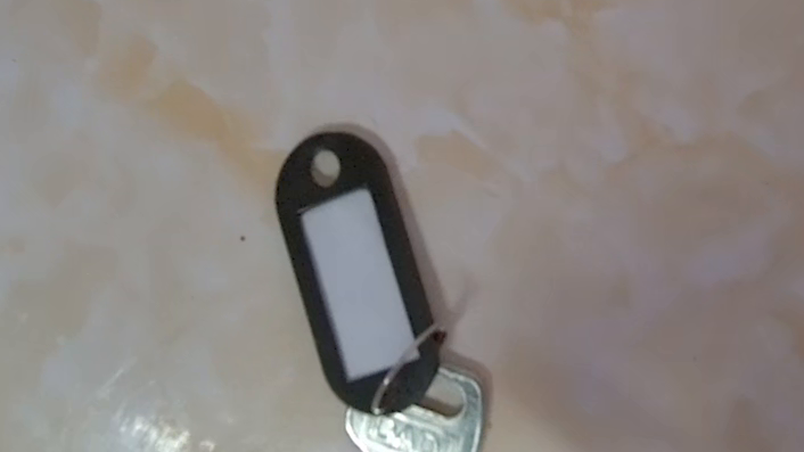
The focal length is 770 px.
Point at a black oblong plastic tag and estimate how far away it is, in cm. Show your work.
Position in the image: (344, 224)
Edge pixels: (314, 133), (400, 410)
Span in pixels = √((400 - 314)² + (410 - 133)²) = 290 px
True span ≈ 4.9 cm
Depth = focal length × true span / span in pixels = 770 × 4.9 / 290 = 13.0 cm
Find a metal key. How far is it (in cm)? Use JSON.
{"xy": [419, 448], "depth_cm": 13.9}
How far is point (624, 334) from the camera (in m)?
0.132
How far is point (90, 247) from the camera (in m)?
0.152
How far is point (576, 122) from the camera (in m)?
0.132
